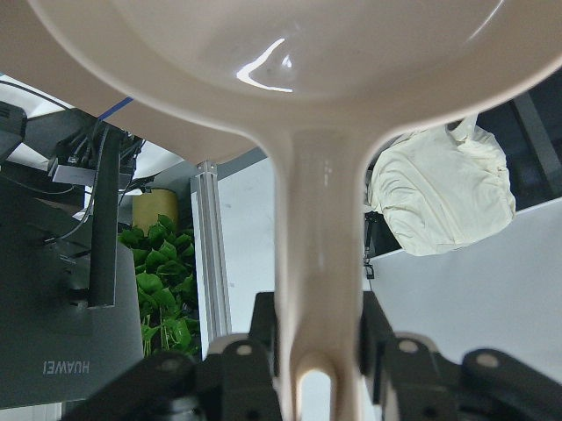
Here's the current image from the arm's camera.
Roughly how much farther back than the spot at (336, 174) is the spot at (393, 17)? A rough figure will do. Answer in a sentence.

In this image, the spot at (393, 17) is behind the spot at (336, 174) by roughly 4 cm.

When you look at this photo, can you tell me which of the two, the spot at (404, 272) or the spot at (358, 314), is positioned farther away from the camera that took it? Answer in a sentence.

For the spot at (404, 272) versus the spot at (358, 314), the deeper object is the spot at (404, 272).

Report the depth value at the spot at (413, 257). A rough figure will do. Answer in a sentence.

In this image, the depth of the spot at (413, 257) is roughly 178 cm.

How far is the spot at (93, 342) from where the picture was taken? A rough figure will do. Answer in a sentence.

The estimated depth of the spot at (93, 342) from the camera is 68 cm.

